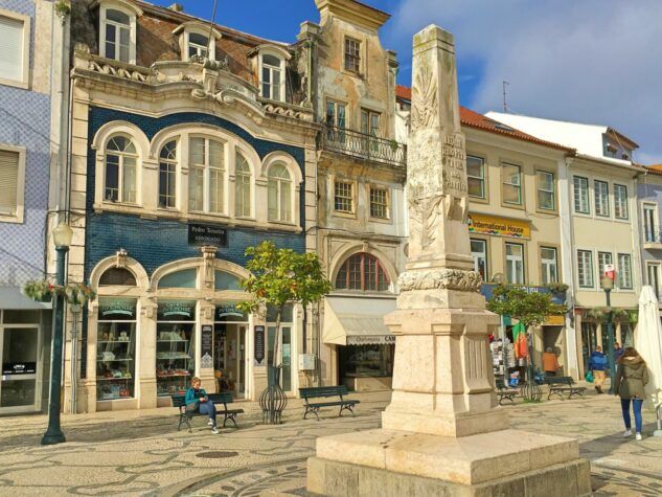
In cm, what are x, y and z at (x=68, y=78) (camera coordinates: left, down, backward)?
(674, -435, -1836)

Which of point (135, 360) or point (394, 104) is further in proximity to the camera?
point (394, 104)

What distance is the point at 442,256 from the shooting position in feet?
26.9

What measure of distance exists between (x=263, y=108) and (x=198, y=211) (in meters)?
3.93

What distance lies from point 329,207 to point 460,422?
16121 mm

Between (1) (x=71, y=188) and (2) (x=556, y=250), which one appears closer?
(1) (x=71, y=188)

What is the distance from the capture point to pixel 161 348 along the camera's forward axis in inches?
763

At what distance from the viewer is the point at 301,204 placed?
22.6 m

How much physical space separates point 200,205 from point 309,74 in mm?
6072

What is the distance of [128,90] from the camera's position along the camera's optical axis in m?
19.1

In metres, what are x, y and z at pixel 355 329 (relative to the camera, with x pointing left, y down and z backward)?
(-0.73, 2.47, -22.17)

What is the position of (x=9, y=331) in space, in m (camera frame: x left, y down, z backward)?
(7.73, 1.99, -17.19)

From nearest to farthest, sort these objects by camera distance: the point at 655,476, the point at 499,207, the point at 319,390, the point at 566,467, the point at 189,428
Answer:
1. the point at 566,467
2. the point at 655,476
3. the point at 189,428
4. the point at 319,390
5. the point at 499,207

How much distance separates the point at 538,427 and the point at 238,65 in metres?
14.2

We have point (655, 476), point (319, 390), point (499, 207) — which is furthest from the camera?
point (499, 207)

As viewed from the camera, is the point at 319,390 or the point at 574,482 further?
the point at 319,390

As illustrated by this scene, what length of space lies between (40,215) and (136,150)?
3.16 metres

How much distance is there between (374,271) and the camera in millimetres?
24474

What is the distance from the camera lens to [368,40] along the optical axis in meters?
25.7

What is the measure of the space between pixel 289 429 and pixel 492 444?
791 centimetres

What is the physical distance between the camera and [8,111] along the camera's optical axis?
17.4 meters

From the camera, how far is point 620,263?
105 feet

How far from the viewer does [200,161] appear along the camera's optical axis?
20.5 m
